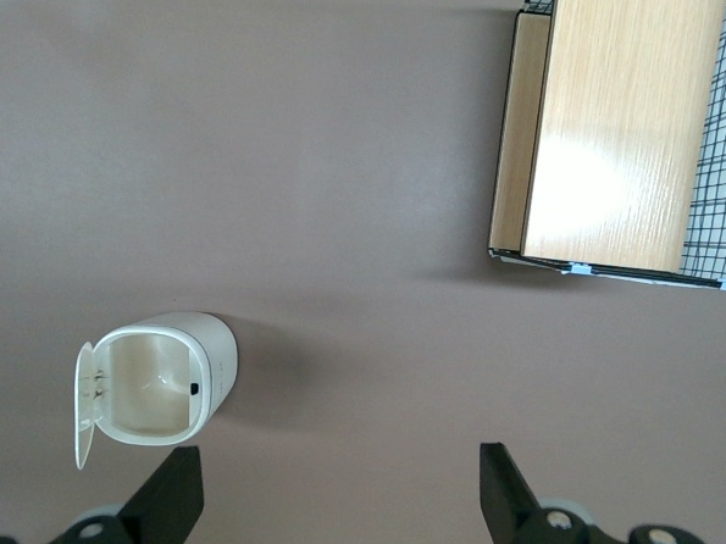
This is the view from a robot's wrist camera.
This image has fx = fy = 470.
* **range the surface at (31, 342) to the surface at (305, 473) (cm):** 41.1
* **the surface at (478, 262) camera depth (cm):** 60.6
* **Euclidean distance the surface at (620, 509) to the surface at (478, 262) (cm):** 39.5
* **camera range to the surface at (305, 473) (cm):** 63.9
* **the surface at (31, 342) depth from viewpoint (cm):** 63.7
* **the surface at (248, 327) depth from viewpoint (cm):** 62.4
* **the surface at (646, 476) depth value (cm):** 62.1
